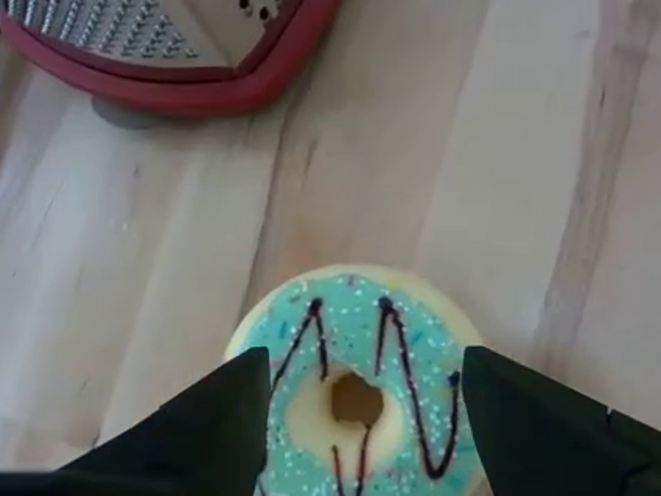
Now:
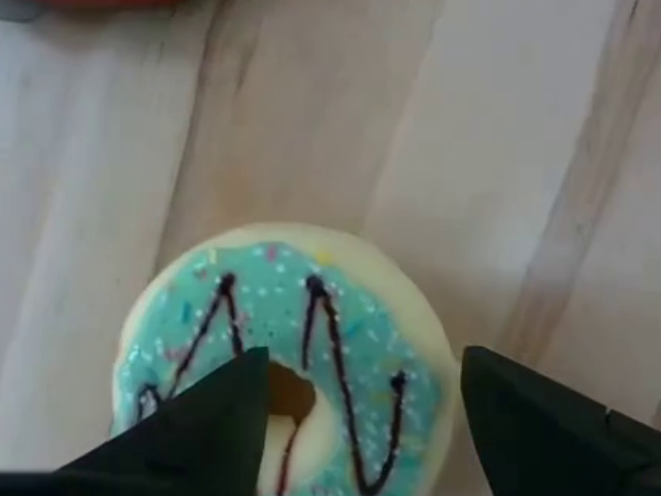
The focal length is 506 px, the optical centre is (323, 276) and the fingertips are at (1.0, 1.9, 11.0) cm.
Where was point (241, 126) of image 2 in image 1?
[311, 196]
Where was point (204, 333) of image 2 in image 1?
[297, 346]
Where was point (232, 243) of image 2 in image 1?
[318, 276]
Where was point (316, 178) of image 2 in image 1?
[373, 232]
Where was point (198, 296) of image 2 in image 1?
[292, 316]
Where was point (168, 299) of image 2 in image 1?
[269, 319]
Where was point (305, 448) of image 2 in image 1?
[380, 439]
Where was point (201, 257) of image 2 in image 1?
[294, 287]
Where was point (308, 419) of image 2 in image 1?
[381, 416]
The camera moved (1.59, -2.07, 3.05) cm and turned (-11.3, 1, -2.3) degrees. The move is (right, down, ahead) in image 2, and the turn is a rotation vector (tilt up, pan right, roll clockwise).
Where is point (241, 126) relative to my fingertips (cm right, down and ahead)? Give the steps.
In image 1: (311, 196)
Lens distortion: small
With the camera's turn undone = (311, 196) rotated by (11.3, -1, 2.3) degrees = (307, 88)
Disparity in x = 307 - 241 = 66 px
Pixels from centre = 307 - 323 = -16 px
Depth = (focal length × move right - pixels from centre × move ahead) / disparity = (506 × 1.59 - (-16) × 3.05) / 66 = (804.54 - (-48.8)) / 66 = 853.34 / 66 = 12.9 cm
Right of the camera = (x - centre x) × depth / focal length = (241 - 323) × 12.9 / 506 = -2.1 cm
Down from the camera = (y - centre y) × depth / focal length = (126 - 276) × 12.9 / 506 = -3.8 cm
Offset = (right, down, depth) - fingertips = (-2.1, -3.8, 12.9) - (1.0, 1.9, 11.0) = (-3.1, -5.7, 1.9) cm
Is that point where the fingertips would close? no
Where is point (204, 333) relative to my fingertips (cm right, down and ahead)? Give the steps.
In image 1: (297, 346)
Lens distortion: small
With the camera's turn undone = (297, 346) rotated by (11.3, -1, 2.3) degrees = (288, 245)
Disparity in y = 245 - 333 = -88 px
Pixels from centre = 245 - 276 = -31 px
Depth = (focal length × move down - pixels from centre × move ahead) / disparity = (506 × (-2.07) - (-31) × 3.05) / (-88) = (-1047.42 - (-94.55)) / (-88) = -952.87 / (-88) = 10.8 cm
Right of the camera = (x - centre x) × depth / focal length = (204 - 323) × 10.8 / 506 = -2.5 cm
Down from the camera = (y - centre y) × depth / focal length = (333 - 276) × 10.8 / 506 = 1.2 cm
Offset = (right, down, depth) - fingertips = (-2.5, 1.2, 10.8) - (1.0, 1.9, 11.0) = (-3.5, -0.7, -0.2) cm
Is that point where the fingertips would close? maybe
